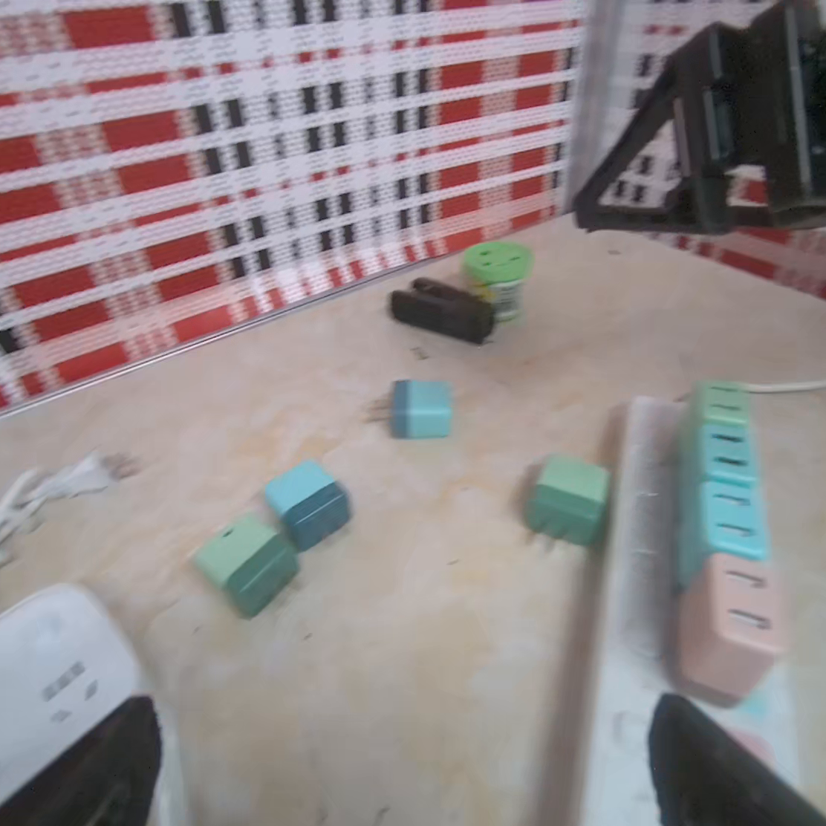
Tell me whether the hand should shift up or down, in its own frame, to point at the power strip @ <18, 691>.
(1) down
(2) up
1

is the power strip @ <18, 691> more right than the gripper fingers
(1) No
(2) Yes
1

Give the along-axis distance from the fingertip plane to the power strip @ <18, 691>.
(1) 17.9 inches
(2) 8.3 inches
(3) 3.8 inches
3

